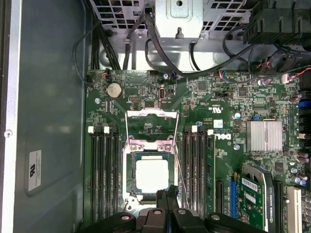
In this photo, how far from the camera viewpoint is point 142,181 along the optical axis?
0.844ft

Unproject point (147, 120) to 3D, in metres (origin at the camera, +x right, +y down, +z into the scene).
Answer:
(-0.010, 0.001, 0.269)

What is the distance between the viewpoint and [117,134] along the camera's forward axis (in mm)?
264

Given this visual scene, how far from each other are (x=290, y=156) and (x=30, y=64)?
32.9cm

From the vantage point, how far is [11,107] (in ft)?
0.38

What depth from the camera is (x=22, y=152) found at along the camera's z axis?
0.445 feet

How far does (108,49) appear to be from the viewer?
0.923ft

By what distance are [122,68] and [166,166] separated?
15.6 centimetres

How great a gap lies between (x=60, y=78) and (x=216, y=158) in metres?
0.22

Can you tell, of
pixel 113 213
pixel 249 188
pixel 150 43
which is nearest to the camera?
pixel 249 188

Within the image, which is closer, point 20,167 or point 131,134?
point 20,167

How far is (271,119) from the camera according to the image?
27.2cm

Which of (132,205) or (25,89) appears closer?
(25,89)

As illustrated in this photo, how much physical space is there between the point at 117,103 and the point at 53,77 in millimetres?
99

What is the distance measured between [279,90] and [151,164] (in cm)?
21.1

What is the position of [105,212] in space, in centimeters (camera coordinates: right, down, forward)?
(-6.8, 12.8, 26.1)

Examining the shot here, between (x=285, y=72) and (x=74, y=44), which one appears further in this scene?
(x=285, y=72)

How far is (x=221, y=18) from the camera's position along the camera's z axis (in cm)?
25.2

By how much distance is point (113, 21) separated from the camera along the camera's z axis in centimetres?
26.0

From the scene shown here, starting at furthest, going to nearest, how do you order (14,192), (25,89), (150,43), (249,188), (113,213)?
(150,43)
(113,213)
(249,188)
(25,89)
(14,192)

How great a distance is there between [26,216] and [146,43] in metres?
0.21

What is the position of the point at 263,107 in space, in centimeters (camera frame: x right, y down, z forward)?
(15.5, -1.7, 27.3)

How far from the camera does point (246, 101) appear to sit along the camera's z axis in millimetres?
273
